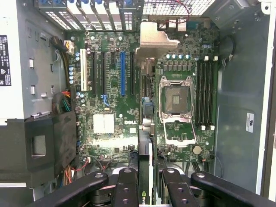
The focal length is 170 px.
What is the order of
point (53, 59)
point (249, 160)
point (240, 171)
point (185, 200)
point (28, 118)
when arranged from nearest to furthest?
point (185, 200), point (28, 118), point (249, 160), point (240, 171), point (53, 59)

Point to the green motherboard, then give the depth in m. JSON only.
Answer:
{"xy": [108, 104], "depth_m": 0.368}

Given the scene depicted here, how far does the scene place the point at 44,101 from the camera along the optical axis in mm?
278

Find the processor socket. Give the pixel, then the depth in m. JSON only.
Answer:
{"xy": [176, 101], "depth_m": 0.371}

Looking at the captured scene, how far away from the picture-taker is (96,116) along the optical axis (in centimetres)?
36.6

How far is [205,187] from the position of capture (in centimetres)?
9.1

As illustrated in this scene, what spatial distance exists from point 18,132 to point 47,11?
0.604 feet

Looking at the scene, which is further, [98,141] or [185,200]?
[98,141]

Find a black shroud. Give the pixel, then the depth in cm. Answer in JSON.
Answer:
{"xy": [43, 142], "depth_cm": 24.6}

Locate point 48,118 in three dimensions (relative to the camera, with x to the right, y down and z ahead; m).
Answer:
(-0.132, 0.020, 0.251)

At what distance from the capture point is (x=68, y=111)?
0.34 m

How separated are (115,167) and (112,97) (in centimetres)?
15.9

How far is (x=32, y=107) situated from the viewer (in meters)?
0.24

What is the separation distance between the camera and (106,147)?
0.38 m

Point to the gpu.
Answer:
(145,142)

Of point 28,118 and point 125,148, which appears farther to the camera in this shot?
point 125,148

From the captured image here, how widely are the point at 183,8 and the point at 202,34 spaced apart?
0.308 ft

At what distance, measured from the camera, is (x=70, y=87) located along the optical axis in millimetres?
347

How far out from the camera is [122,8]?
0.25 metres

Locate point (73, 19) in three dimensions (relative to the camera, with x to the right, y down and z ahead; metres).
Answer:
(-0.110, -0.149, 0.290)

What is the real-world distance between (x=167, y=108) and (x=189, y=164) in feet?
0.48
